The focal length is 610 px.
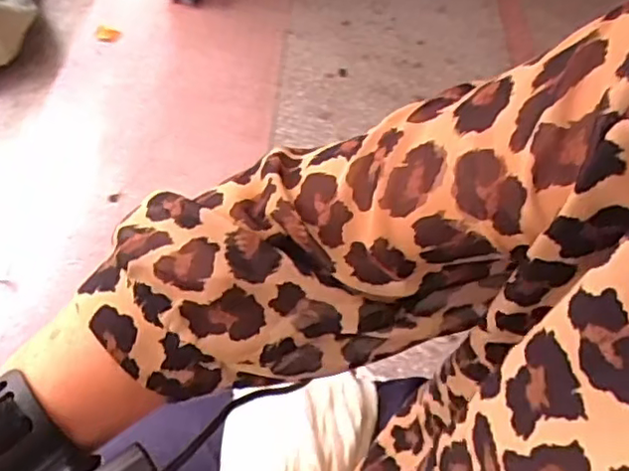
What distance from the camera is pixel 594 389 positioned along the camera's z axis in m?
0.212

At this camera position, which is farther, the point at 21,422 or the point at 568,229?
the point at 21,422

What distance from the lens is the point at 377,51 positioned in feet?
4.885

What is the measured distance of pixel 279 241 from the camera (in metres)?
0.272

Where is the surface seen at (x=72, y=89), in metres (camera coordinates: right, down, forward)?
(-0.556, -0.332, 1.323)

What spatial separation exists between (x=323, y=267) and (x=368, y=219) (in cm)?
3.0

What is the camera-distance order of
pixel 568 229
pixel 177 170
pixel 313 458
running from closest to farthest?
pixel 568 229 < pixel 313 458 < pixel 177 170

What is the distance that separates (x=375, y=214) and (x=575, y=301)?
0.254 feet

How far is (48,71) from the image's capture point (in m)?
1.347

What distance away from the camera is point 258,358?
10.92 inches

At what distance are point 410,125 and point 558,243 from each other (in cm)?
7.0

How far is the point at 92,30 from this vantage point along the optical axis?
4.726 ft

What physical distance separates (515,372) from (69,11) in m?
1.571

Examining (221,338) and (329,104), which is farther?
(329,104)

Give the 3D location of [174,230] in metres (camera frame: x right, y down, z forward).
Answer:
(-0.065, -0.002, 0.277)

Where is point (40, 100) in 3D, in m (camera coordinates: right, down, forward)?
(-0.624, -0.304, 1.307)

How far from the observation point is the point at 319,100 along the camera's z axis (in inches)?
54.36

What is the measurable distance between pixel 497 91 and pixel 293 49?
129.3 cm

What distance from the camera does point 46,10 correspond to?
4.915 feet

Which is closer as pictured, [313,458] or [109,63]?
[313,458]

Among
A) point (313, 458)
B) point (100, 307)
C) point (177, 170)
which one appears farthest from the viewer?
point (177, 170)

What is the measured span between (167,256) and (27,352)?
75 millimetres

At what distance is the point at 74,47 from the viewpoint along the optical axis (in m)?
1.387
